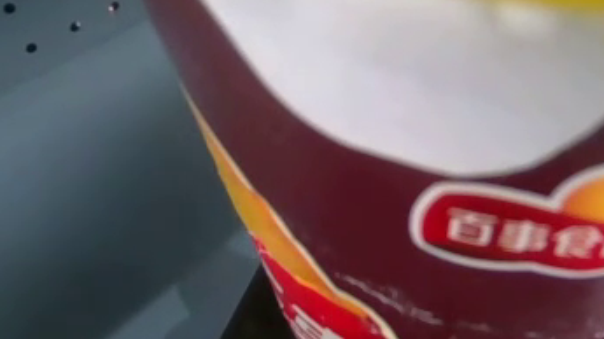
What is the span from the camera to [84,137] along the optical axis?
25.4cm

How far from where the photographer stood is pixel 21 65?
0.850 ft

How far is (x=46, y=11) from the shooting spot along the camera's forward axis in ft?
0.834

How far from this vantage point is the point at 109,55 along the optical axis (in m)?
0.279

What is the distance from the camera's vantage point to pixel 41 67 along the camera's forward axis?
0.868 feet

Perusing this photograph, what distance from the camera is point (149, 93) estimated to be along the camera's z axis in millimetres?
269
